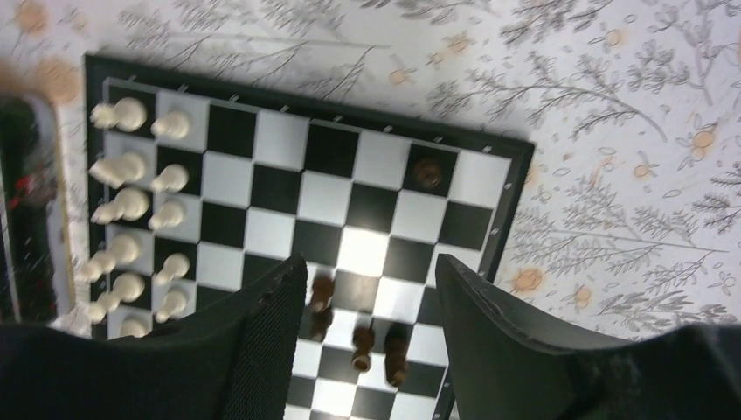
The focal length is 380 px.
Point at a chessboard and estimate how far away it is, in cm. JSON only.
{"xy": [245, 175], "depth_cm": 24.4}
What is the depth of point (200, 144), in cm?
23.9
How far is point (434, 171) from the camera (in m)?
0.239
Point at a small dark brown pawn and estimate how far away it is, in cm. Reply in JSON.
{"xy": [363, 336], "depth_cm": 27.0}
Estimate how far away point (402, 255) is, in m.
0.258
